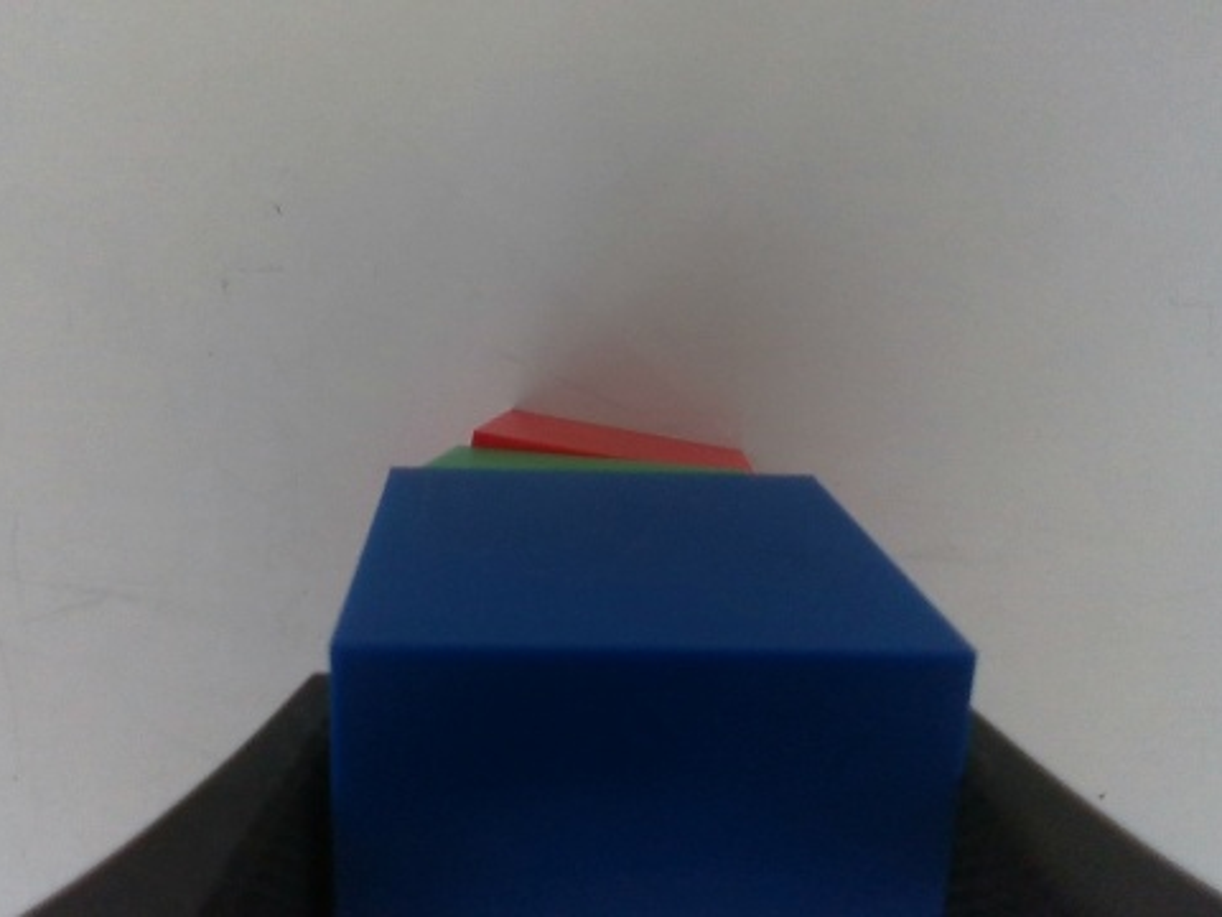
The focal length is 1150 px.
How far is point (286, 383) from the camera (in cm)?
24.4
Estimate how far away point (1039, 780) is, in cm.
9.5
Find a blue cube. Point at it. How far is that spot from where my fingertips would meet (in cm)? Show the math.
Where the fingertips would meet: at (619, 763), depth ≈ 11.9 cm
Blue cube: at (653, 678), depth ≈ 9.7 cm
Ahead = object depth − fingertip depth = 9.7 − 11.9 = -2.2 cm
Right of the fingertips ≈ 0.2 cm
Down from the fingertips ≈ -1.3 cm
Total distance = √(ahead² + right² + down²) = √((-2.2)² + 0.2² + (-1.3)²) = 2.6 cm
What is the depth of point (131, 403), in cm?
24.6
